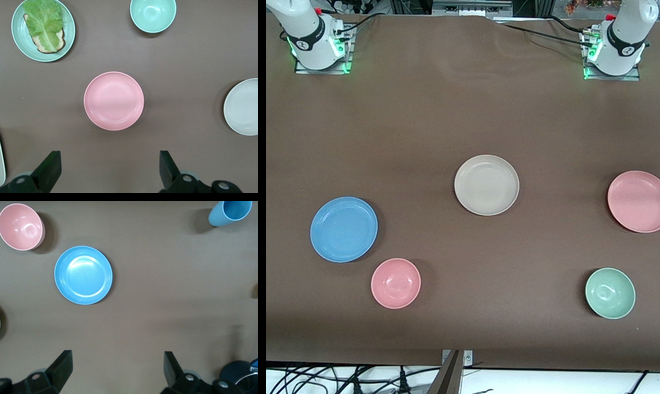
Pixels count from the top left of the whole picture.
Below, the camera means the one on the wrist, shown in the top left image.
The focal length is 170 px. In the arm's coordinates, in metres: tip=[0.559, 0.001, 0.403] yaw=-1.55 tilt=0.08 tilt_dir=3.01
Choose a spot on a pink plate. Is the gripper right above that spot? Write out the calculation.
Pink plate: pixel (114, 100)
Where the gripper would land: (119, 89)
Gap right in the picture ≈ -0.020 m
Gap up in the picture ≈ -0.038 m
Picture right, in the arm's axes = (cos(yaw), sin(yaw)) = (cos(-1.55), sin(-1.55)) = (0.021, -1.000)
Picture up, in the arm's axes = (-sin(yaw), cos(yaw)) = (1.000, 0.021)
Move = gap right × picture right + gap up × picture up = -0.020 × (0.021, -1.000) + (-0.038) × (1.000, 0.021) = (-0.038, 0.019) m
New position = tip + move = (0.559, 0.001) + (-0.038, 0.019) = (0.521, 0.020) m
Distance to move = √((-0.038)² + 0.019²) = 0.042 m
Lined up (within 0.02 m)? 0.042 ≥ 0.02, so no
